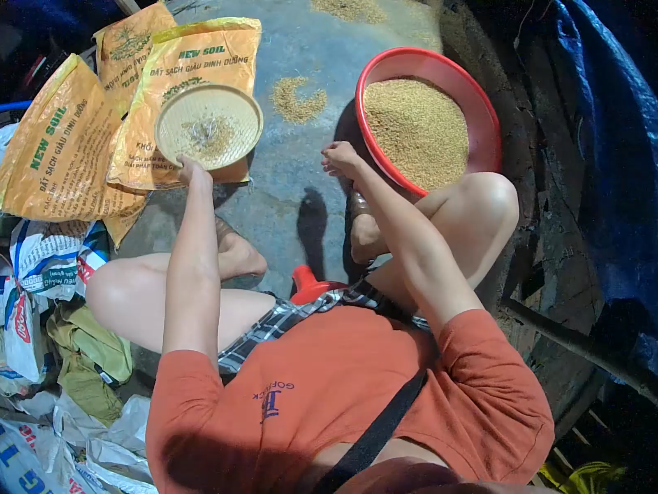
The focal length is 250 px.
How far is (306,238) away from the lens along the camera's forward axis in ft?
2.18

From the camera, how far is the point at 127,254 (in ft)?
1.96

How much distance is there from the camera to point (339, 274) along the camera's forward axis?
67.7 centimetres

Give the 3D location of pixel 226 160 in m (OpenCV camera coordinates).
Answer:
(-0.232, -0.199, 0.519)

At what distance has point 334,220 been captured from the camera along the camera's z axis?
669mm

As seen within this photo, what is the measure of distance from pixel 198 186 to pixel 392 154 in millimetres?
483

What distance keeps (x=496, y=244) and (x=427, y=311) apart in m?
0.13

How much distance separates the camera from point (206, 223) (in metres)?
0.37

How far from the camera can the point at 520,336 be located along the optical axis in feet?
2.41

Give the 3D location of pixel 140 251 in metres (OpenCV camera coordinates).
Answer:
(-0.576, 0.014, 0.618)

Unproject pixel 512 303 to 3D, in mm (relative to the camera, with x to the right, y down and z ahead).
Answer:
(706, 213, 762)

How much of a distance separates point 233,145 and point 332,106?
1.034 feet

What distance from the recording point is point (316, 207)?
26.22 inches

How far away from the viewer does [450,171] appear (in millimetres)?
682

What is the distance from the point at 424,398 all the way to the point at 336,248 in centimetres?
50.9

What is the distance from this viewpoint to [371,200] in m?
0.39
